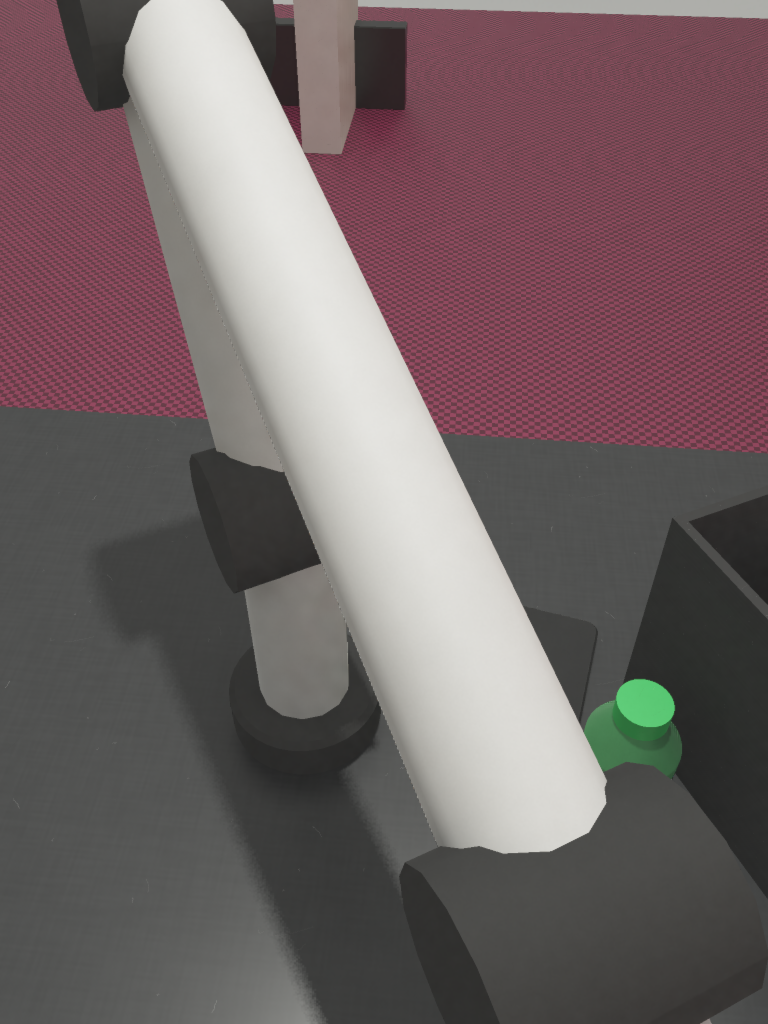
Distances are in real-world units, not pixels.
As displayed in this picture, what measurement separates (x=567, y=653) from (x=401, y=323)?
193.1 cm

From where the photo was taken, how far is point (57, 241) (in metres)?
2.806

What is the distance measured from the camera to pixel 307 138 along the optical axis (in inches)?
126.36

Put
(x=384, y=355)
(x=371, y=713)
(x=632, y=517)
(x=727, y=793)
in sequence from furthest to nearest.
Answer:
(x=632, y=517) > (x=371, y=713) > (x=727, y=793) > (x=384, y=355)

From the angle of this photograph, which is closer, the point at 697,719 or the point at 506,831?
the point at 506,831

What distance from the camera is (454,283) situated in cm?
263.1

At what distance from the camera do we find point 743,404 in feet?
7.328

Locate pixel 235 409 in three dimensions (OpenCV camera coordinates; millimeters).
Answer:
(-71, -49, 449)

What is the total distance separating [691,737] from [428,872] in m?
0.345

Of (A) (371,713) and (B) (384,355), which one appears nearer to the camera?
(B) (384,355)

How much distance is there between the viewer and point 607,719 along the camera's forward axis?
509 mm

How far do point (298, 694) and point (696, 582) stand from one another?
0.239 meters

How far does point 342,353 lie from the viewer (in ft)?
1.064

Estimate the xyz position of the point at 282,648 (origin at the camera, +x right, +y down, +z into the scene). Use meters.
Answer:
(-0.058, 0.078, 0.535)

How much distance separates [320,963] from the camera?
1.677ft

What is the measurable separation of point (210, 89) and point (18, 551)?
1.538 ft

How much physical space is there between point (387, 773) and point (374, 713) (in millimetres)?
39

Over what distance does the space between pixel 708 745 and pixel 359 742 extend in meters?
0.210

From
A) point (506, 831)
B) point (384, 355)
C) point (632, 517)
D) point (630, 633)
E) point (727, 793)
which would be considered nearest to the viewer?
point (506, 831)

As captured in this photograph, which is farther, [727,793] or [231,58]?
[727,793]

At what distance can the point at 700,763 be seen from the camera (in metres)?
0.562

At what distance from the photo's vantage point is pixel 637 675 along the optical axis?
60.3 cm

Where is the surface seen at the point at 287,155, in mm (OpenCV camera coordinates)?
(-37, -138, 364)
